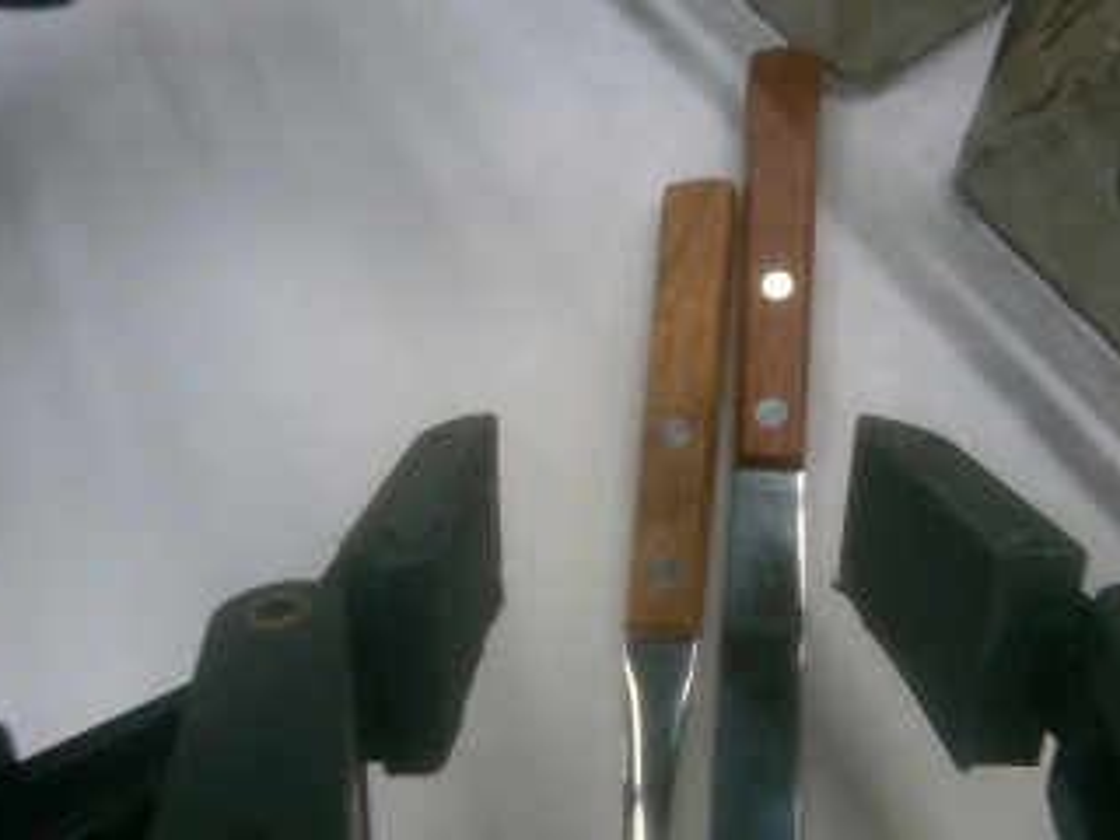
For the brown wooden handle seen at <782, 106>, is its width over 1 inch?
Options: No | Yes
No
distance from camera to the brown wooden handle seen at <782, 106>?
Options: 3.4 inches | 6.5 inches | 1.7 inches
6.5 inches
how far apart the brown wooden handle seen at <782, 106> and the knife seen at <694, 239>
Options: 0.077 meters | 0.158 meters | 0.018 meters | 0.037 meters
0.037 meters
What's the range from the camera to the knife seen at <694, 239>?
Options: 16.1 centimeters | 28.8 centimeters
16.1 centimeters
